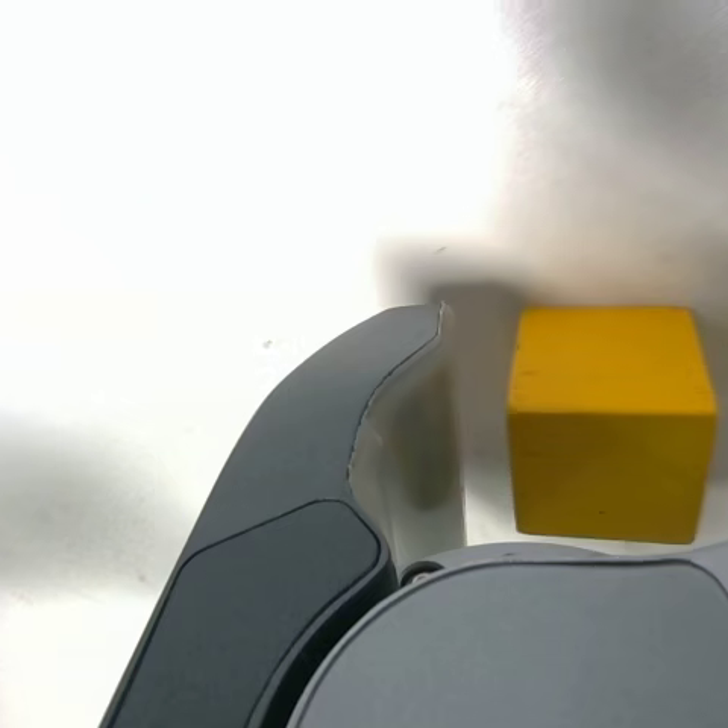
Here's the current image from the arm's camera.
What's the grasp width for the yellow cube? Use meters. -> 0.04
